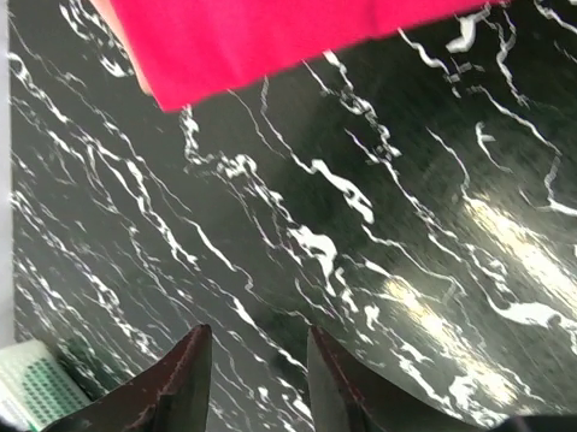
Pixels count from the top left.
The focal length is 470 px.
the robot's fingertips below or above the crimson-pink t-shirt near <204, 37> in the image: below
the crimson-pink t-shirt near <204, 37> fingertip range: 7 inches
